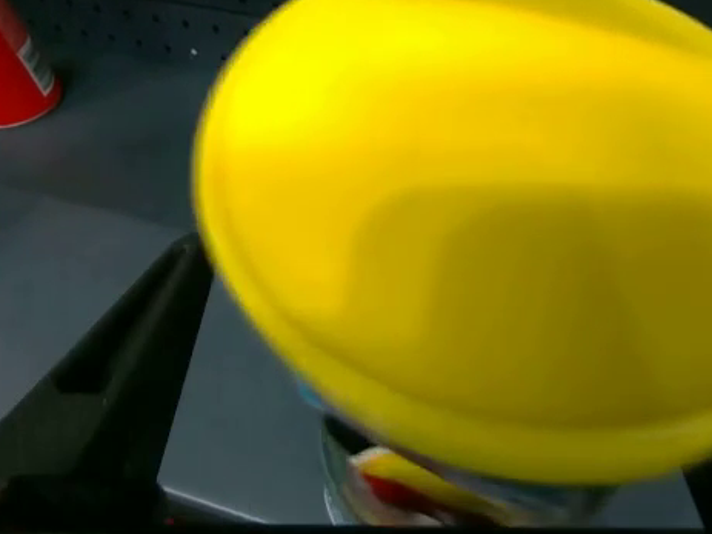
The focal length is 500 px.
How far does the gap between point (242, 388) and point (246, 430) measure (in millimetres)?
22

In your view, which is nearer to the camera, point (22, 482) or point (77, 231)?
point (22, 482)

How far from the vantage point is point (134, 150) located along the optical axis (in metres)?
0.359

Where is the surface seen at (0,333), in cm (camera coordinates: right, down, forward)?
(-18.8, 3.5, 27.5)

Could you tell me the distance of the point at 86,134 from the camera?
1.199 ft

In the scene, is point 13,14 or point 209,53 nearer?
point 13,14

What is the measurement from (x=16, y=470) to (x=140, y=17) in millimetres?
404

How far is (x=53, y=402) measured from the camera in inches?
3.06

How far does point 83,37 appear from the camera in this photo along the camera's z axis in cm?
41.4

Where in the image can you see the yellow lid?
(525, 231)

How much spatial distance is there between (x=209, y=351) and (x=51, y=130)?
0.221 m

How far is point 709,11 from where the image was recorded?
0.277 meters

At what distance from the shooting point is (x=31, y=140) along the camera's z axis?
1.178 ft

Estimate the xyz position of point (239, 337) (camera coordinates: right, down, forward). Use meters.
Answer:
(-0.062, 0.038, 0.276)

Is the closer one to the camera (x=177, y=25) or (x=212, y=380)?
(x=212, y=380)

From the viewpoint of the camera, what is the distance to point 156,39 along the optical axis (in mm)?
402

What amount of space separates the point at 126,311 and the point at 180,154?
288mm

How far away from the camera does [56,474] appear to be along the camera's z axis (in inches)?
2.65
